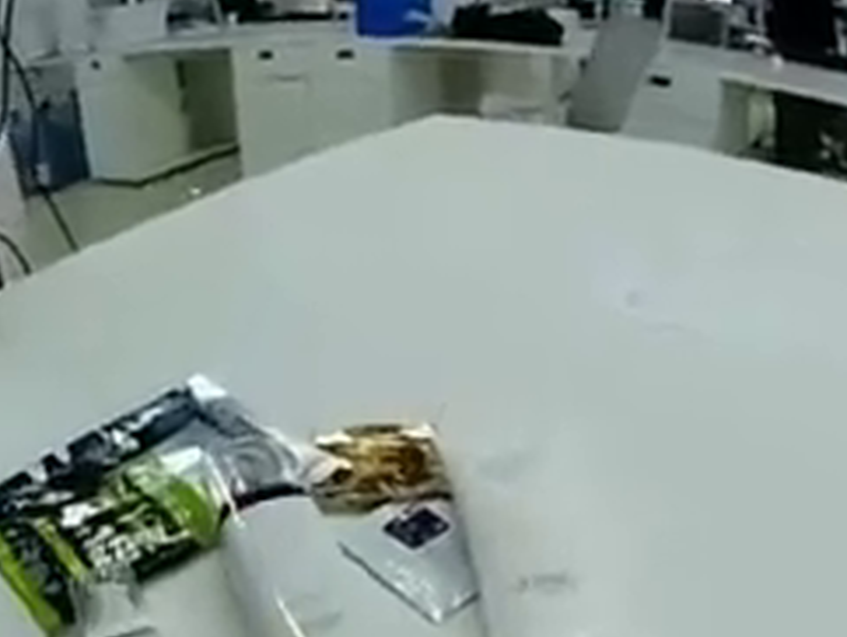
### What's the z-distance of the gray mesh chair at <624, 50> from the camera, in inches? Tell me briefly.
Estimated at 72.7 in.

